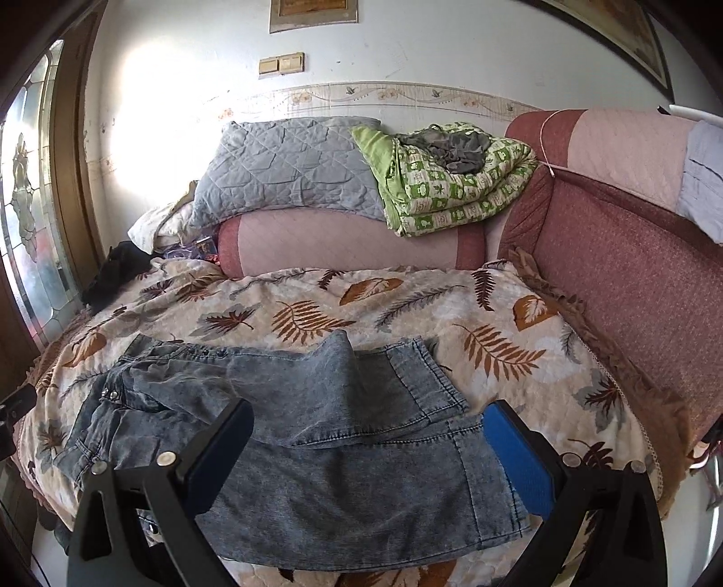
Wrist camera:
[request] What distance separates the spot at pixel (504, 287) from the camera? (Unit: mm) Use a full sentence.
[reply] The distance between the lens and the spot at pixel (504, 287) is 637 millimeters.
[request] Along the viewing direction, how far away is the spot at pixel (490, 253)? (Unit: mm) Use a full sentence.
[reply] The range from the camera to the spot at pixel (490, 253) is 769 millimeters.
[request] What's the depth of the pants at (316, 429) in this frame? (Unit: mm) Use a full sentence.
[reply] The pants at (316, 429) lies at roughly 292 millimeters from the camera.
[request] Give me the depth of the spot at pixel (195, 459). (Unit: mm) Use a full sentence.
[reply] Relative to the camera, the spot at pixel (195, 459) sits at a depth of 66 millimeters.
